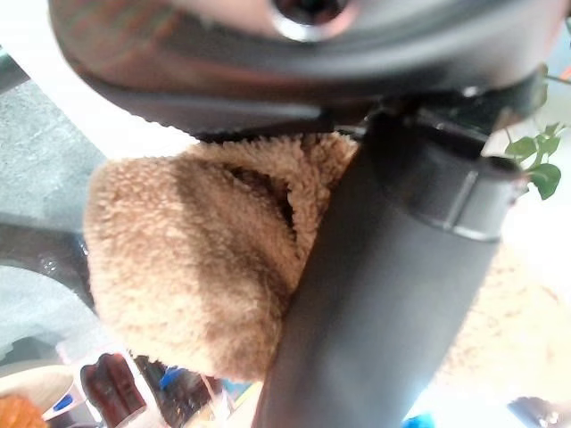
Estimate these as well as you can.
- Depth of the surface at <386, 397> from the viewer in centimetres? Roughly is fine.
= 6
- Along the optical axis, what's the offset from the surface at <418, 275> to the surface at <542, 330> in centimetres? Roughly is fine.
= 2
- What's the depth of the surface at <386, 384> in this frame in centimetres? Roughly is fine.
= 6
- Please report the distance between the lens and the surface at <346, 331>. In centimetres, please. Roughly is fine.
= 6
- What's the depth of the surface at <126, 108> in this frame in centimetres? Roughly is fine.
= 6
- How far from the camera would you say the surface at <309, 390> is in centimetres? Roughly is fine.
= 7
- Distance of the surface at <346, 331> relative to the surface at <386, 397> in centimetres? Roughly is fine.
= 2
